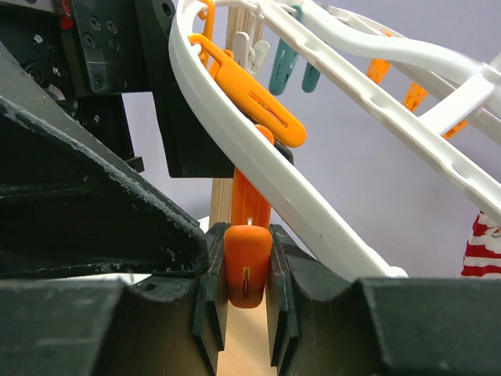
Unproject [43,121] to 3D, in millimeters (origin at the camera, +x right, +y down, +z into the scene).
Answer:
(-48, -16, 72)

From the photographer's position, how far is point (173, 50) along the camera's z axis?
0.134m

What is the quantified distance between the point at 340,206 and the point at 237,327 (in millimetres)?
328

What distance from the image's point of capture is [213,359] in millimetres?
97

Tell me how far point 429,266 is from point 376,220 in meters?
0.123

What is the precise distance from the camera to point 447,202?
518mm

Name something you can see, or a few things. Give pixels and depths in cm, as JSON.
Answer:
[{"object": "orange clip", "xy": [249, 262], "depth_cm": 10.4}]

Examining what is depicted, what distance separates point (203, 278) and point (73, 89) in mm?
118

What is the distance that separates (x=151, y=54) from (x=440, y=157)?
0.166 metres

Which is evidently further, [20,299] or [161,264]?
[161,264]

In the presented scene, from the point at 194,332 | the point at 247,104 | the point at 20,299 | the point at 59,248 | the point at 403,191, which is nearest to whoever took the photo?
the point at 20,299

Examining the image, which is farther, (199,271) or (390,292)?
(199,271)

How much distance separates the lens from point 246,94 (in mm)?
146

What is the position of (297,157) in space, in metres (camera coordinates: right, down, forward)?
(0.113, -0.069, 0.710)

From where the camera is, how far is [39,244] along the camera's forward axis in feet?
0.285

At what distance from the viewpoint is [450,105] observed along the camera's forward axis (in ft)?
0.646

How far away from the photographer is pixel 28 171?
0.080 m

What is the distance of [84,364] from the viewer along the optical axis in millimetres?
29
